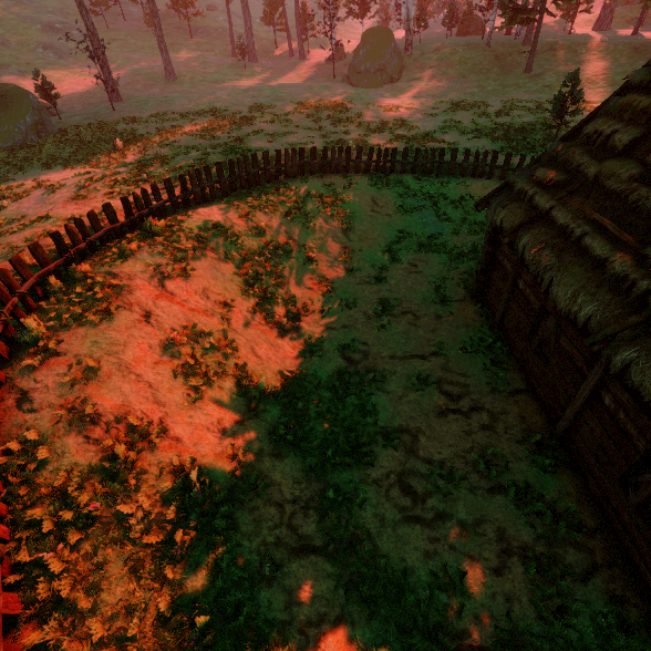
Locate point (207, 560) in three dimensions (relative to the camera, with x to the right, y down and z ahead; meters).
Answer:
(-1.99, 3.97, 5.90)

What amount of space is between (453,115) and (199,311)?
28.4m

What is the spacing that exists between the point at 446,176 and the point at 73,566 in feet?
66.8

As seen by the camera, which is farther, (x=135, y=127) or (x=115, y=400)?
(x=135, y=127)

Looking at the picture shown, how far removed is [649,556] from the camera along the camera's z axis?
605cm

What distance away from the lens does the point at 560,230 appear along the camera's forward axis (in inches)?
324

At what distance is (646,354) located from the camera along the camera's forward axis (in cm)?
564

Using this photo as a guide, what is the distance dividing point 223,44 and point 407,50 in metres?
34.0

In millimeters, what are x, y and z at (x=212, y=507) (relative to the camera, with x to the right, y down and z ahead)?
(-2111, 3396, 6537)

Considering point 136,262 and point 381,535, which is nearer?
point 381,535

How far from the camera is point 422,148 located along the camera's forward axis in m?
22.6

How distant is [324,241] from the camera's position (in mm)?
14998

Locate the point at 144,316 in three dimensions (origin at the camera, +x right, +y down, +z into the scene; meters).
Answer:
(-4.55, -0.23, 8.94)

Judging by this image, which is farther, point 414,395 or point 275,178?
point 275,178

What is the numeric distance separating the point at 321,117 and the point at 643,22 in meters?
50.5

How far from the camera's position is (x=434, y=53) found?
4129 centimetres

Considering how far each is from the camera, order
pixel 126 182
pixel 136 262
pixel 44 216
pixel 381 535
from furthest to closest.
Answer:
pixel 126 182 → pixel 44 216 → pixel 136 262 → pixel 381 535

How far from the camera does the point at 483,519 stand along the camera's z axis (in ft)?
23.4

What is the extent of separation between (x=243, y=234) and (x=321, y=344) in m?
5.44

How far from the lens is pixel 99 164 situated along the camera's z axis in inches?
880

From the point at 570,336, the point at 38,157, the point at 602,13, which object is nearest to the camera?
the point at 570,336

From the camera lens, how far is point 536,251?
8423mm

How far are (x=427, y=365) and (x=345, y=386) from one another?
2550 mm
